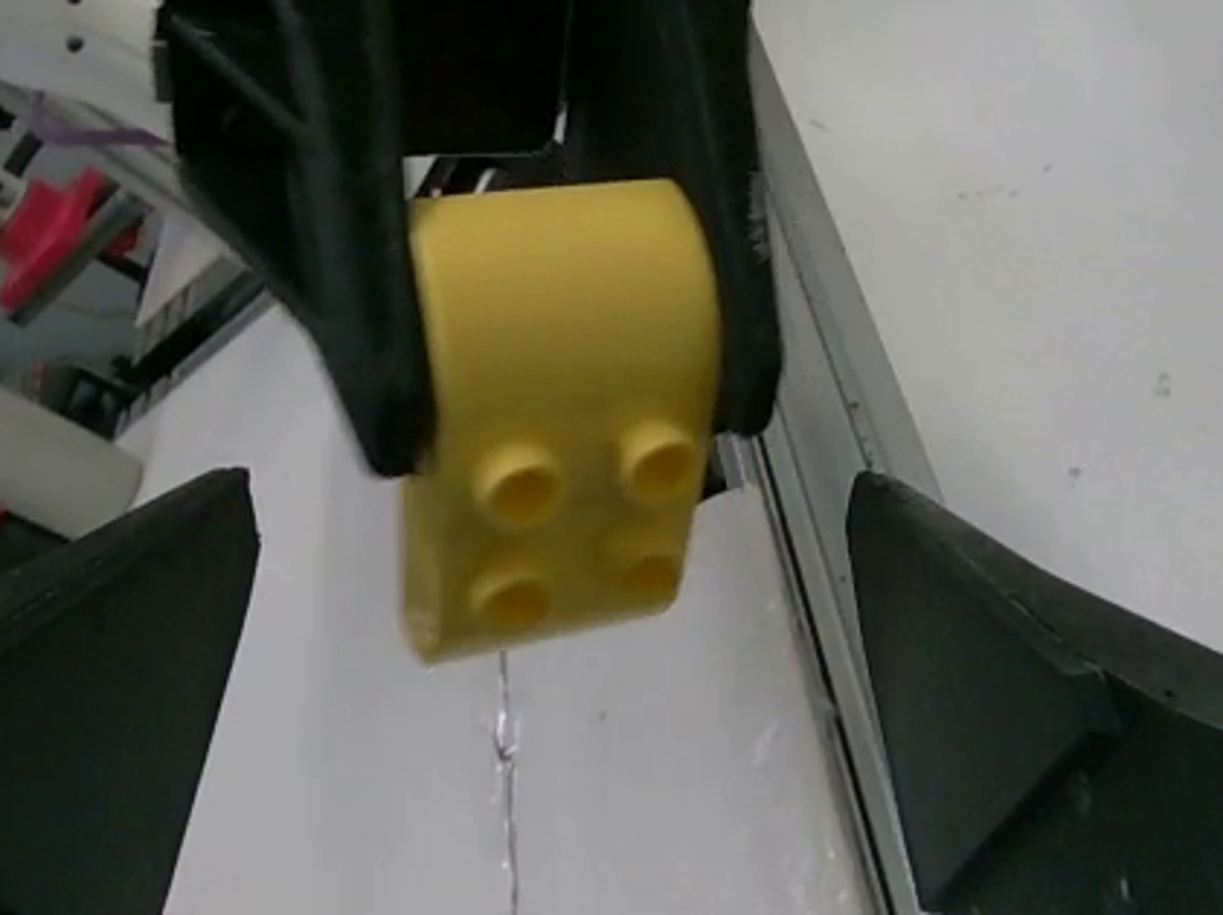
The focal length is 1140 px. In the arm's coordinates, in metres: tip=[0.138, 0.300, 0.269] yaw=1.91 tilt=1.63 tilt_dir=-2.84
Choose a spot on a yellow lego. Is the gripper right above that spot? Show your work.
Yellow lego: at (570, 294)
Spot straight below the gripper: (547, 498)
Gap right in the image ≈ 0.028 m
Gap up in the image ≈ -0.002 m
Image right, in the arm's axes = (cos(yaw), sin(yaw)) = (cos(1.91), sin(1.91)) = (-0.333, 0.943)
Image up, in the arm's axes = (-sin(yaw), cos(yaw)) = (-0.943, -0.333)
Move = gap right × image right + gap up × image up = 0.028 × (-0.333, 0.943) + (-0.002) × (-0.943, -0.333) = (-0.007, 0.027) m
Goal = tip + move = (0.138, 0.300) + (-0.007, 0.027) = (0.131, 0.327) m
Length of the move = √((-0.007)² + 0.027²) = 0.028 m
Lined up (within 0.02 m)? 0.028 ≥ 0.02, so no
